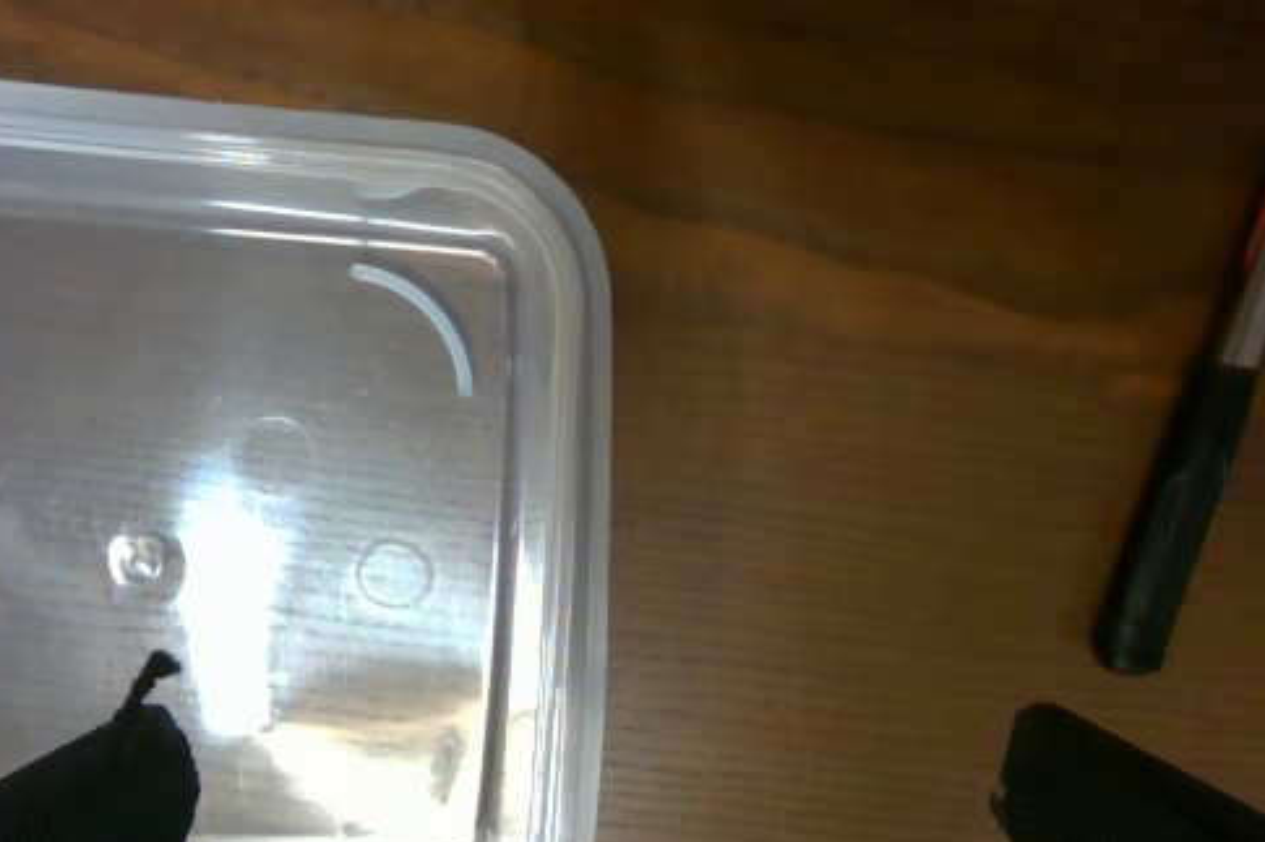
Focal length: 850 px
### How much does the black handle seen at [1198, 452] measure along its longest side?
Probably 8.1 cm.

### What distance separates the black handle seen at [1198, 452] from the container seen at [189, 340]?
I'd say 24.4 cm.

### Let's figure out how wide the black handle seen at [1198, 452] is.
It's about 1.6 cm across.

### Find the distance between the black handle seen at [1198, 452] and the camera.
Around 20.7 cm.

